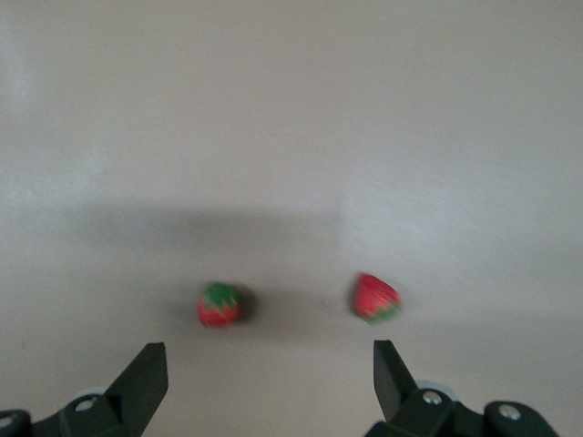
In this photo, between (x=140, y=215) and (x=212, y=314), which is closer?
(x=212, y=314)

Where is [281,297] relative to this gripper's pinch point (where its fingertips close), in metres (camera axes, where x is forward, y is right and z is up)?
(0.113, 0.001, -0.001)

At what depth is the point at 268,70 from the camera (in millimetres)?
278

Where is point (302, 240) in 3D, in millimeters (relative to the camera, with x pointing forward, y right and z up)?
(277, 7, -16)

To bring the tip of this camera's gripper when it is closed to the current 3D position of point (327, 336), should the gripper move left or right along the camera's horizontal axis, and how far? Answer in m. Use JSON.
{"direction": "right", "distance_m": 0.037}

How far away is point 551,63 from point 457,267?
17.3cm

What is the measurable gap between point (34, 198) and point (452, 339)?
35.2 cm

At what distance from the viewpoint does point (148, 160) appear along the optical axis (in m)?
0.28

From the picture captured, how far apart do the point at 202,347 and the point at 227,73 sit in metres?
0.22

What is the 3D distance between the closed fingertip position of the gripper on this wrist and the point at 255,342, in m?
0.12

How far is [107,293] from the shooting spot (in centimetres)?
28.3

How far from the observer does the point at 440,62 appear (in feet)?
0.90

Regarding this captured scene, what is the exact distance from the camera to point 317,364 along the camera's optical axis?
0.901 feet

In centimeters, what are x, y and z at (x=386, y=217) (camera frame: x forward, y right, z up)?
(27.4, 7.2, 0.2)

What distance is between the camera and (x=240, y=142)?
279 mm

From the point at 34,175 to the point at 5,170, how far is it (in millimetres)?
24

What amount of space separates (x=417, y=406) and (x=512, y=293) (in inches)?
8.42

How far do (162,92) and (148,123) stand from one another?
27 mm

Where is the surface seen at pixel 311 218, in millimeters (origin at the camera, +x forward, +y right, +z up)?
(276, 14, 1)

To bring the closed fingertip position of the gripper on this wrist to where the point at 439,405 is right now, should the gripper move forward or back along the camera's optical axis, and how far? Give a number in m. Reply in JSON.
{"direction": "back", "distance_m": 0.064}

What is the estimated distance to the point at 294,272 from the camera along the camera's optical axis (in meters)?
0.28

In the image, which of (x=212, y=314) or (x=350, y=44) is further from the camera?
(x=350, y=44)

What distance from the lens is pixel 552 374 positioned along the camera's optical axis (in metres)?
0.27

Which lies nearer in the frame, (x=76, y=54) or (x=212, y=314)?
(x=212, y=314)

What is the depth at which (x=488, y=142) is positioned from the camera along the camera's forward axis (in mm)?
271
